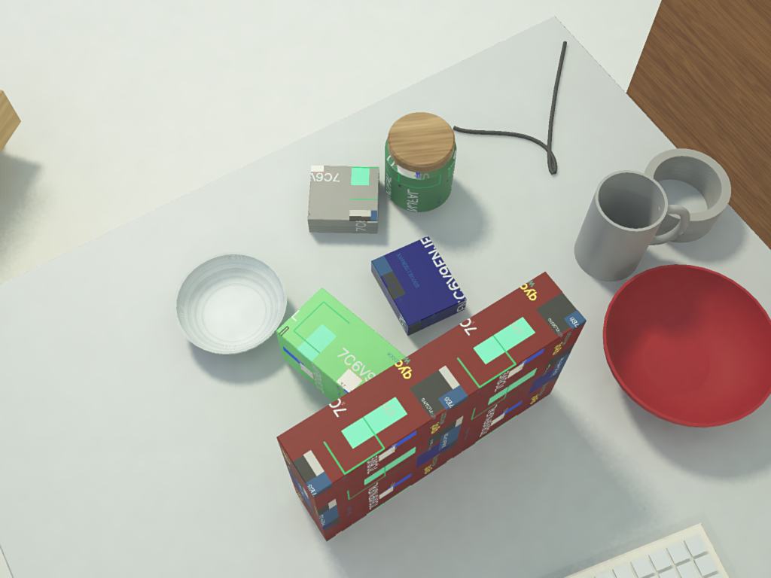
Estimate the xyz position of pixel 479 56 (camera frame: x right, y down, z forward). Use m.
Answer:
(0.121, -0.297, 1.130)

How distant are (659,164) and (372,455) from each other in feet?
1.689

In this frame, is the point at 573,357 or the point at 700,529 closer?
the point at 700,529

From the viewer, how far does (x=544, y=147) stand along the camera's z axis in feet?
3.483

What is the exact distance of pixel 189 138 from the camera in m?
2.068

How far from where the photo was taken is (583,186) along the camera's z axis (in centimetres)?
104.2

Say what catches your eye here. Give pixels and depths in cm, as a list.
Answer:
- box (343, 199): 99.8 cm

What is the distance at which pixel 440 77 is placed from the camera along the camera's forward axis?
1.115 m

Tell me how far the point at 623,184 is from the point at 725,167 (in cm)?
51.4

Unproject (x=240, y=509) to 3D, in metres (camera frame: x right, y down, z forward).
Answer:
(-0.143, 0.218, 0.870)

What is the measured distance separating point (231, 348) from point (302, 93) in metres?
1.311

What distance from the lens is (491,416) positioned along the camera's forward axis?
843 millimetres

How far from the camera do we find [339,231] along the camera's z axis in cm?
100.9

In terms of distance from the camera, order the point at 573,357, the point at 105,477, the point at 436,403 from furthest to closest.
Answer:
the point at 573,357, the point at 105,477, the point at 436,403

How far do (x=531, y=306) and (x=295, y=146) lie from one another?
425 millimetres

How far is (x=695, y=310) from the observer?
0.955 m

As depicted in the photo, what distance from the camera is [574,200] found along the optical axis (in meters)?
1.033

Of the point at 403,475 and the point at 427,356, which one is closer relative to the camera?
the point at 427,356
